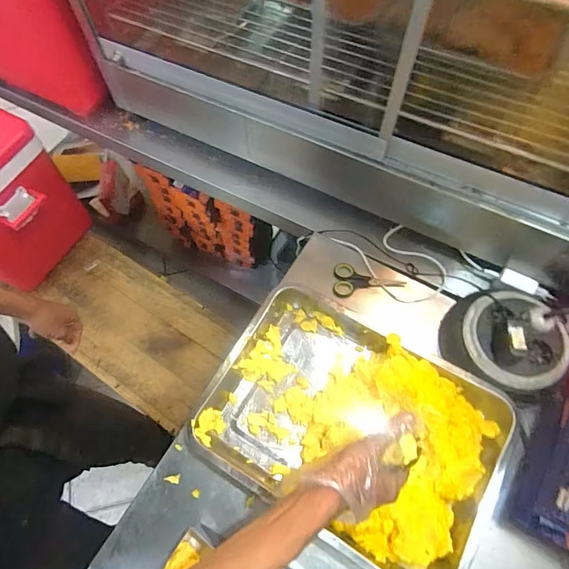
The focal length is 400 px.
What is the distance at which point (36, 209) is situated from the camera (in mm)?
942

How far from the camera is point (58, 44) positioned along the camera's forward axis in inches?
29.75

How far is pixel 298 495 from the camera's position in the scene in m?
0.388

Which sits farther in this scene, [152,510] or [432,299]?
[432,299]

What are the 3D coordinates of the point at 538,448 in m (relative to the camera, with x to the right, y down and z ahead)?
(0.349, 0.226, 0.578)

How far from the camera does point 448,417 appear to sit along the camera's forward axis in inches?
21.73

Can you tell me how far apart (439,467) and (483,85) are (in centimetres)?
52.0

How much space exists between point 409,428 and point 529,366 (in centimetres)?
25.5

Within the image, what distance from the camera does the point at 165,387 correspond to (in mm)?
1007

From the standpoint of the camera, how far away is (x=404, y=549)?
49.7 cm

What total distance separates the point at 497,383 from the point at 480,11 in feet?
1.795

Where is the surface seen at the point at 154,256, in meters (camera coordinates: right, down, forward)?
(-0.511, -0.109, 1.559)

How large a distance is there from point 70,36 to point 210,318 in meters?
0.686

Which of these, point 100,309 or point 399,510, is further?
point 100,309

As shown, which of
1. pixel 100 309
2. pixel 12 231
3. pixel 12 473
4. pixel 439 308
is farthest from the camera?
pixel 100 309

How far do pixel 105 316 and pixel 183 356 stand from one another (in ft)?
0.835

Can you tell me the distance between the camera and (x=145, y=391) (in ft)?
3.301

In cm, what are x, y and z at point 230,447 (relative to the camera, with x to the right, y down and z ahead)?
(-7.9, 23.6, 58.1)

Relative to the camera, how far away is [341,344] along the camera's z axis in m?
0.641

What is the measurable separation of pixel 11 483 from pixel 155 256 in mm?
1217

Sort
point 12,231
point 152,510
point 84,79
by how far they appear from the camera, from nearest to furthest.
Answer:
point 152,510 < point 84,79 < point 12,231

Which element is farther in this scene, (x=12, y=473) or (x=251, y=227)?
(x=251, y=227)

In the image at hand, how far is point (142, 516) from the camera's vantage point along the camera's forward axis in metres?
0.549
